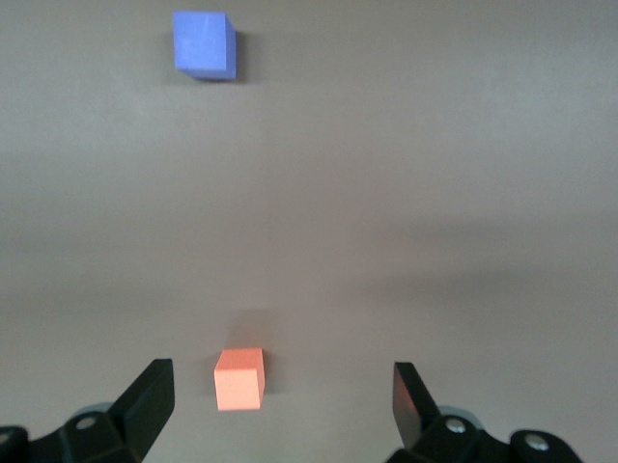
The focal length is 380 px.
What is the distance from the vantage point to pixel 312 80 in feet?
1.585

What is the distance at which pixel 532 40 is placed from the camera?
47.7cm

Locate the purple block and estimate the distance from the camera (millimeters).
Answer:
[203,45], 419 millimeters

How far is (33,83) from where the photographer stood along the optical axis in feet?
1.567

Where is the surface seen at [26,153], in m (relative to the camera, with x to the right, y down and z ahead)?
(-0.382, -0.106, 0.496)

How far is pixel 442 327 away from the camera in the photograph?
0.562m

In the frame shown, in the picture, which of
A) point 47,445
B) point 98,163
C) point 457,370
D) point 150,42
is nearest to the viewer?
point 47,445

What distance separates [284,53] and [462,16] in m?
0.230

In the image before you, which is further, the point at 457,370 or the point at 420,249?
the point at 457,370

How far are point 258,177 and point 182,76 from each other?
16.0 cm

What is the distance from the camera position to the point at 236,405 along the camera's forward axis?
52.2 cm

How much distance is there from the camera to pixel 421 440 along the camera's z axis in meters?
0.102

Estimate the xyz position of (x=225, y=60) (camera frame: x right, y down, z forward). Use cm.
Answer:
(-9.8, -19.8, 42.5)

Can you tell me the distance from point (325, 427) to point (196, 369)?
226 mm

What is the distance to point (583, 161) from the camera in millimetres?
511

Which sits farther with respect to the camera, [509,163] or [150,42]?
[509,163]

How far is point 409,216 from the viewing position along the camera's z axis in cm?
52.4

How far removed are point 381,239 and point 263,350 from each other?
245 mm

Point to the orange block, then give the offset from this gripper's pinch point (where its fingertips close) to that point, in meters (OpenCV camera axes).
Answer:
[239, 378], offset (-0.088, 0.142, 0.353)
